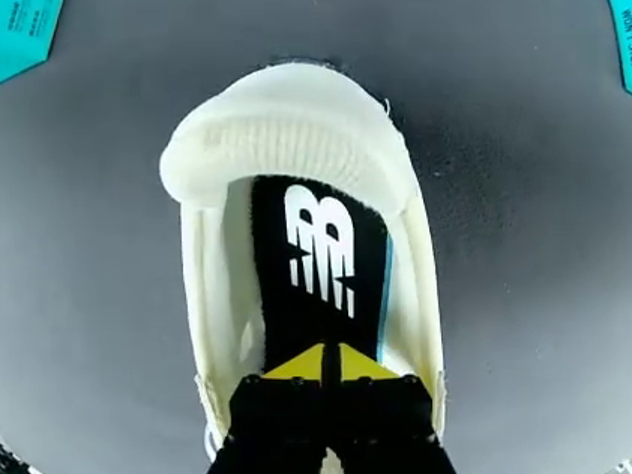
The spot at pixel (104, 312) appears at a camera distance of 18.4 cm.
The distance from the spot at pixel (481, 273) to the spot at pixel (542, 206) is 6.0 cm.
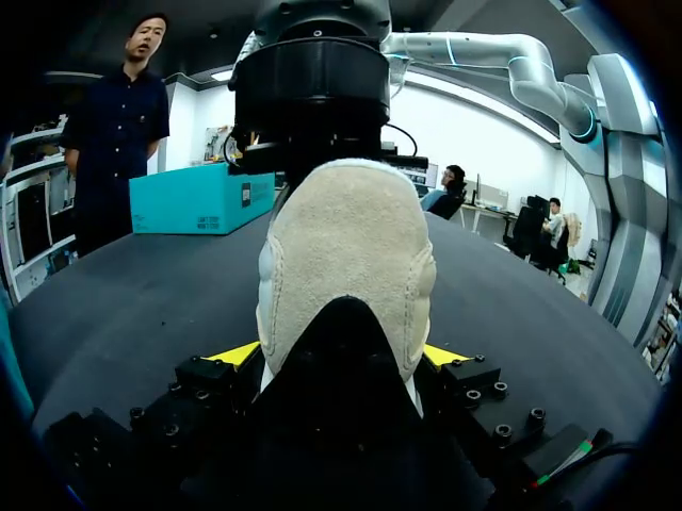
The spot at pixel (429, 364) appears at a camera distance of 8.1 cm.
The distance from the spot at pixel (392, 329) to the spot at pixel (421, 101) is 361.6 cm.
